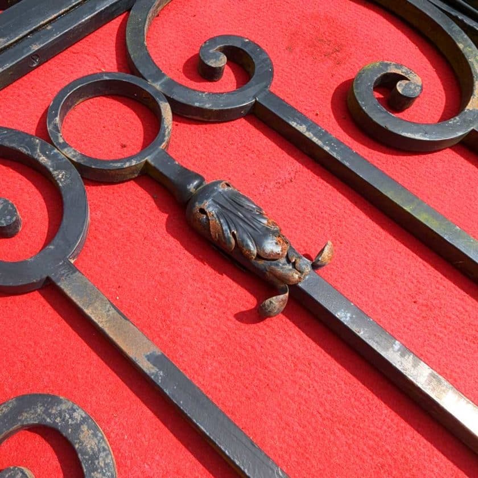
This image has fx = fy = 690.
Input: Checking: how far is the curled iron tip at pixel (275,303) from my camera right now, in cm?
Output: 56.4 cm
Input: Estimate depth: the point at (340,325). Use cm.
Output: 57.0 cm
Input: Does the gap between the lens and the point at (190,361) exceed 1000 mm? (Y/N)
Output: N
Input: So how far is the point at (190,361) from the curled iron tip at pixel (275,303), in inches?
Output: 3.3 in
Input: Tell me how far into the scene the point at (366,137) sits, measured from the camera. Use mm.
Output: 687 mm
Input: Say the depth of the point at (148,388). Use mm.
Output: 550 mm
